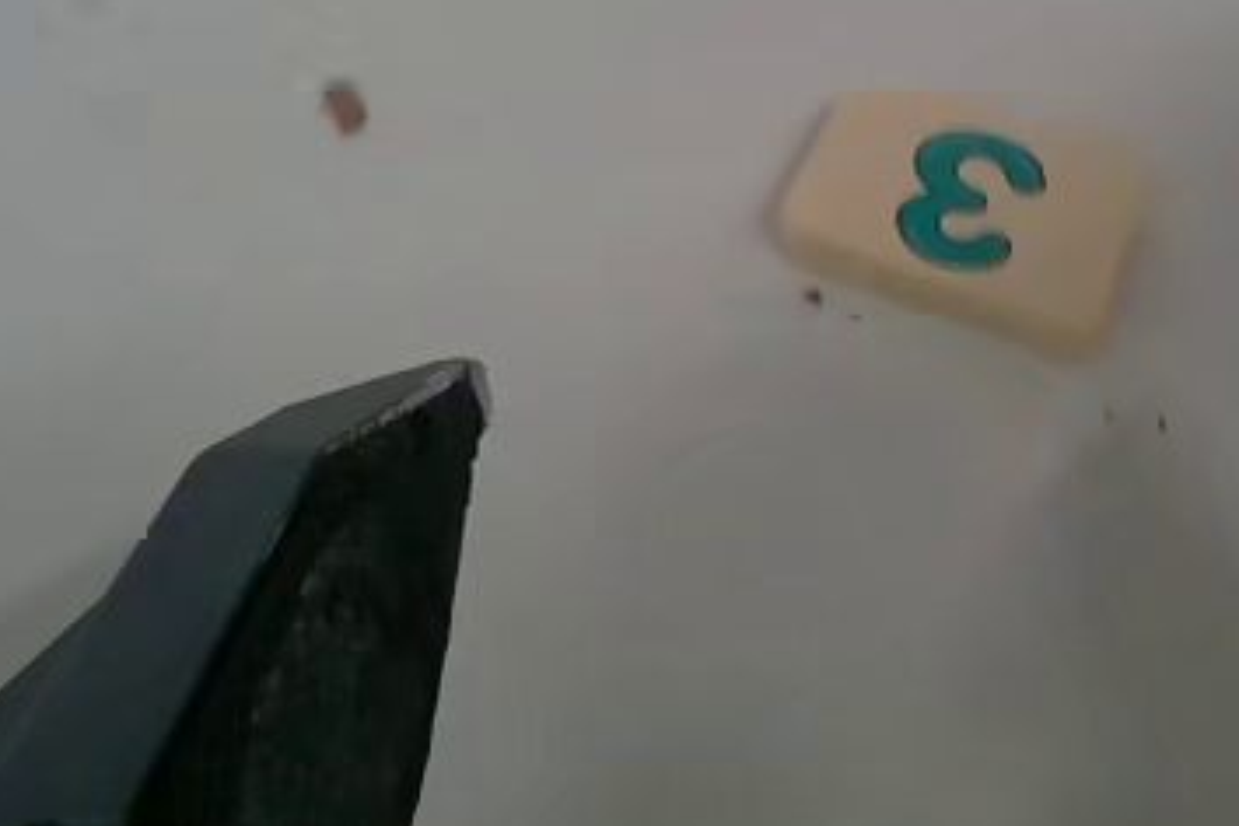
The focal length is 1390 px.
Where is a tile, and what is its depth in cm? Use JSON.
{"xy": [985, 222], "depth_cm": 14.7}
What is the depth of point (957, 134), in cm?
15.6
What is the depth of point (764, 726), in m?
0.11
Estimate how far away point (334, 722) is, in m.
0.07
